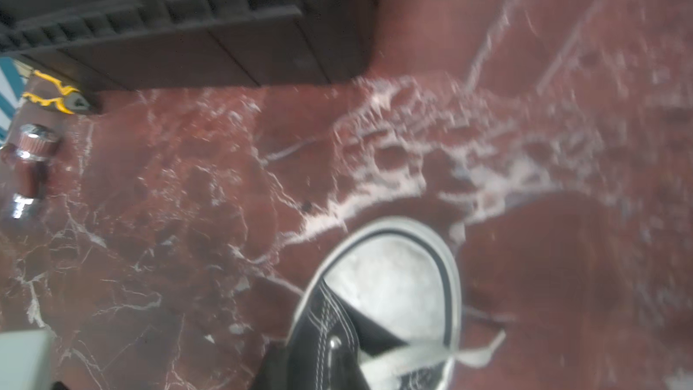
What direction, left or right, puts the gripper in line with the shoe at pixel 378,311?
Hmm, right.
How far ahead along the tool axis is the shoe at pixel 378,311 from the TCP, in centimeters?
The shoe at pixel 378,311 is 5.1 centimeters ahead.
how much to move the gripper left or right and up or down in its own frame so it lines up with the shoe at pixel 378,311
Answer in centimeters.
Move 3.8 centimeters right and 3.5 centimeters down.
